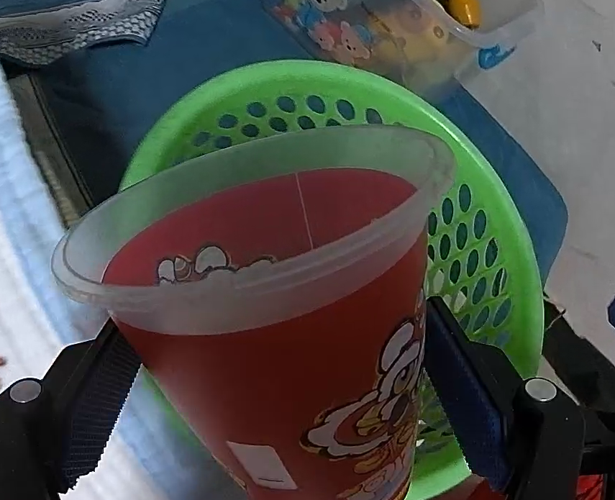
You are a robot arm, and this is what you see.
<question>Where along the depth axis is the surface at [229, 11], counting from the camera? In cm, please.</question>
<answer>70.4 cm</answer>
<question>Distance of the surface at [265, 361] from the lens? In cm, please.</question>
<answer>7.9 cm</answer>
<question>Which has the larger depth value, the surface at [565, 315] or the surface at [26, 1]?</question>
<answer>the surface at [565, 315]</answer>
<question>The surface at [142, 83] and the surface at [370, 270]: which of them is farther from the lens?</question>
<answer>the surface at [142, 83]</answer>
